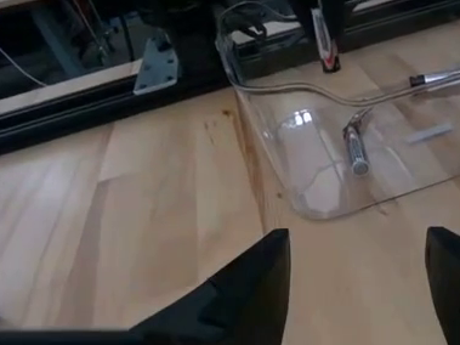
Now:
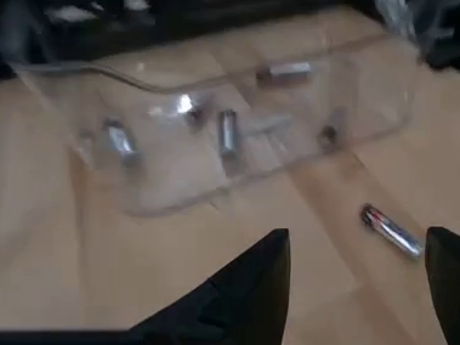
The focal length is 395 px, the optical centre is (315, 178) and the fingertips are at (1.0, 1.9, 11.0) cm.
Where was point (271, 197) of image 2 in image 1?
[441, 206]
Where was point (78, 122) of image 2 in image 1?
[274, 133]
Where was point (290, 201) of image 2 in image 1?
out of view
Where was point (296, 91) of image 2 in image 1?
[454, 100]
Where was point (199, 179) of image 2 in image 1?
[366, 186]
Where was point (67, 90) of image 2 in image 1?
[271, 107]
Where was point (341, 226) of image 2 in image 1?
out of view
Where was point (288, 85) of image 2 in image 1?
[444, 94]
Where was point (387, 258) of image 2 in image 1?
out of view
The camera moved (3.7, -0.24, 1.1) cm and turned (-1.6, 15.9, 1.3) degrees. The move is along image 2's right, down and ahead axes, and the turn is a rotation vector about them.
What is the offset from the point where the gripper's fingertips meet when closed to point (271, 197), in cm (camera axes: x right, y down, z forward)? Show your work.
Match in image 1: (441, 206)
Lens distortion: small
With the camera's turn undone = (441, 206) rotated by (1.6, -15.9, -1.3) degrees = (328, 192)
Shift in x = 328 - 271 = 57 px
Pixels from centre = 328 - 315 = 13 px
Depth = (focal length × move right - pixels from centre × move ahead) / shift = (395 × 3.7 - 13 × 1.1) / 57 = (1461.5 - 14.3) / 57 = 1447.2 / 57 = 25.4 cm
Right of the camera = (x - centre x) × depth / focal length = (271 - 315) × 25.4 / 395 = -2.8 cm
Down from the camera = (y - centre y) × depth / focal length = (197 - 178) × 25.4 / 395 = 1.2 cm
Offset = (right, down, depth) - fingertips = (-2.8, 1.2, 25.4) - (1.0, 1.9, 11.0) = (-3.8, -0.7, 14.4) cm
Is that point where the fingertips would close? no
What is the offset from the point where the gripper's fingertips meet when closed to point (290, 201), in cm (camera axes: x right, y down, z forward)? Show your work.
Match in image 1: out of view, so can't triangulate
Depth ≈ 25.1 cm
Right of the camera = (x - centre x) × depth / focal length = (290 - 315) × 25.1 / 395 = -1.6 cm
Down from the camera = (y - centre y) × depth / focal length = (201 - 178) × 25.1 / 395 = 1.5 cm
Offset = (right, down, depth) - fingertips = (-1.6, 1.5, 25.1) - (1.0, 1.9, 11.0) = (-2.6, -0.4, 14.1) cm
Is that point where the fingertips would close? no
